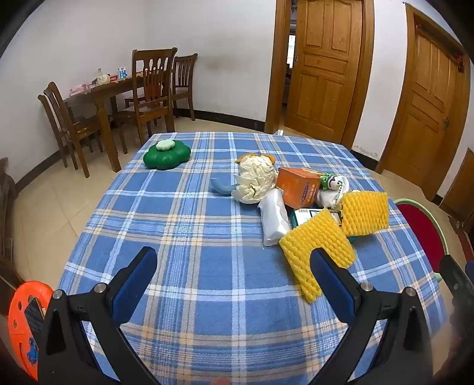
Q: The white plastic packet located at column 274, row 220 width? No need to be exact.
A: 3cm
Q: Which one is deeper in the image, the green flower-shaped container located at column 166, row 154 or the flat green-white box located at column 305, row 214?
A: the green flower-shaped container
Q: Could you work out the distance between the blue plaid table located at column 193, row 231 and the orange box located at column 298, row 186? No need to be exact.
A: 14cm
